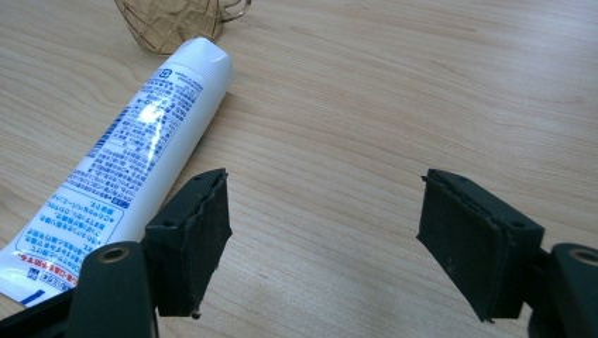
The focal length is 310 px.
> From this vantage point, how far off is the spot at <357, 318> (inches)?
5.0
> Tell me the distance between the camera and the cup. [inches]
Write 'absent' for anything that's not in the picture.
8.7
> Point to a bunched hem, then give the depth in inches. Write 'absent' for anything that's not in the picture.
absent
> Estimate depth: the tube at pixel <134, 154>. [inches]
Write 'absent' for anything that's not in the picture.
5.7
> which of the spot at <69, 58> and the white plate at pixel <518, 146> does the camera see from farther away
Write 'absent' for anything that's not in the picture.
absent
